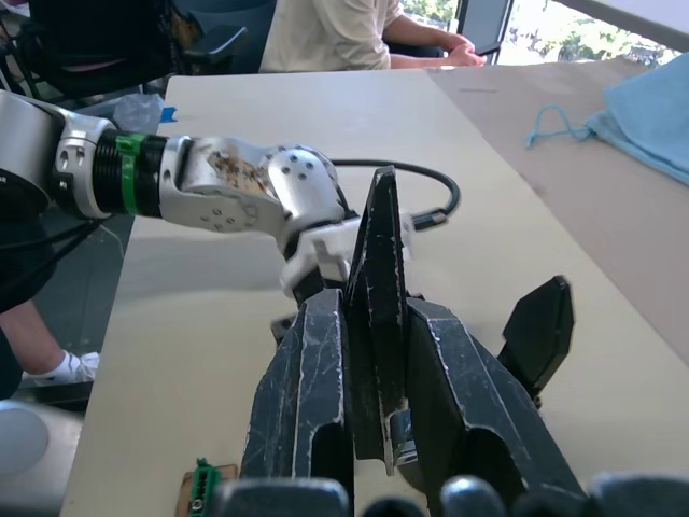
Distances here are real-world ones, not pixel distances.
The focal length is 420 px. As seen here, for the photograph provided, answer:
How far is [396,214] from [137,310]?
0.922 feet

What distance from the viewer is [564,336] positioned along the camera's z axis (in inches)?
6.43

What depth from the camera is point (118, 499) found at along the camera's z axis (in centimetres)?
21.5

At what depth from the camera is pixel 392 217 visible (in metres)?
0.09

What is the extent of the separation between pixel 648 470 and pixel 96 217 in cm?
37.3

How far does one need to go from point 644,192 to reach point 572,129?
129mm

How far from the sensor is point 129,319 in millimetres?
303

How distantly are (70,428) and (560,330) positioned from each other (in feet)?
1.28

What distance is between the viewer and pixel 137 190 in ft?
0.89

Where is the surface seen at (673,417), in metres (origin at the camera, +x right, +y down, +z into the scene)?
(0.199, 0.099, 0.248)

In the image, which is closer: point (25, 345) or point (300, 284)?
point (300, 284)

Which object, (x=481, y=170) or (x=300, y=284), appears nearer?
(x=300, y=284)

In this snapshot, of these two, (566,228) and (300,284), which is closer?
(300,284)

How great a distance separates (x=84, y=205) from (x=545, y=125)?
1.700 ft

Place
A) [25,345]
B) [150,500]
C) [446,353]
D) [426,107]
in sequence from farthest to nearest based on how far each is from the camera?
[25,345]
[426,107]
[150,500]
[446,353]

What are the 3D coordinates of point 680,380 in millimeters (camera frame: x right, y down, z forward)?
(218, 82, 266)

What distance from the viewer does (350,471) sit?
0.06 meters

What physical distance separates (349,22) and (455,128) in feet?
2.48

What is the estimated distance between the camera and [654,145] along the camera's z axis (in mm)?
463

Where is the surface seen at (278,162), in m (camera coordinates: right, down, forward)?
(-0.043, -0.060, 0.272)

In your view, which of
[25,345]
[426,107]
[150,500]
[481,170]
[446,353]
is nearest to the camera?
[446,353]

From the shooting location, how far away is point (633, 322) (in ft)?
0.99

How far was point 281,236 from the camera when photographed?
0.867 feet
